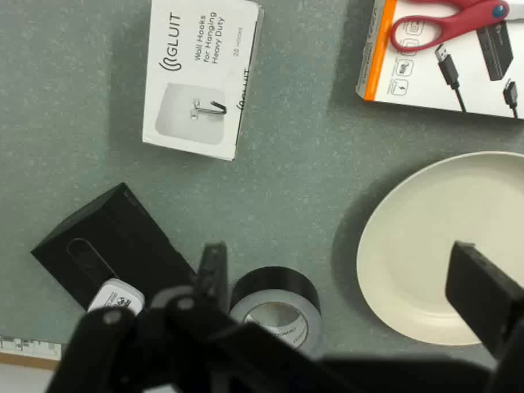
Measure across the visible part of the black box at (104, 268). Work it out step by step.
True size ~ 12.2 cm
Opposite edges: (72, 295), (158, 226)
Apparent size = sqrt((158 - 72)**2 + (295 - 226)**2) = 110 px
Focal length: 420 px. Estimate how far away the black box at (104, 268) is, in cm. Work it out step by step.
Depth = focal length * true size / apparent size = 420 * 12.2 / 110 = 46.6 cm
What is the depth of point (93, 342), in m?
0.099
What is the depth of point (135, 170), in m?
0.492
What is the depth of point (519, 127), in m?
0.448
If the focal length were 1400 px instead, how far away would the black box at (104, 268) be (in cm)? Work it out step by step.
Depth = focal length * true size / apparent size = 1400 * 12.2 / 110 = 155.3 cm
